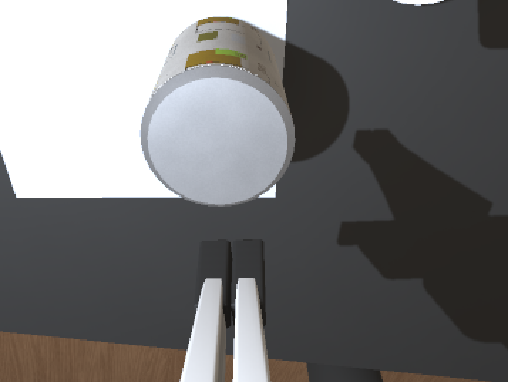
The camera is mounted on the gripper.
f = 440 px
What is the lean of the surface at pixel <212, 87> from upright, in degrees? 90
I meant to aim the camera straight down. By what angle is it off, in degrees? 32
